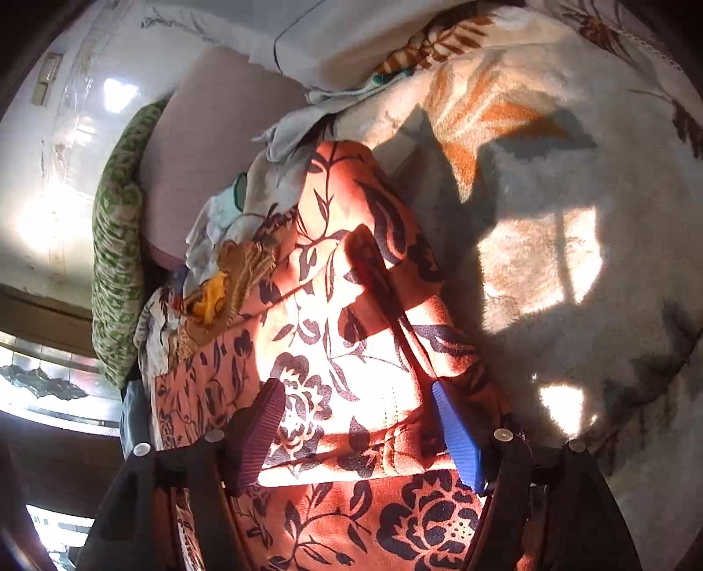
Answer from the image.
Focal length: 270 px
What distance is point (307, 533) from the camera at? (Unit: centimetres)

~12.5 centimetres.

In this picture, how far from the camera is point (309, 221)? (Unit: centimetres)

~15.0 centimetres.

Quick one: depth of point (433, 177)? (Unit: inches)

~5.5 inches.

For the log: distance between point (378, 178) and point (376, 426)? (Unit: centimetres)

~12.2 centimetres.

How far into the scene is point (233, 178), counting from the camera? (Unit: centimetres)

~31.1 centimetres.

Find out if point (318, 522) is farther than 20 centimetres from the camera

No.

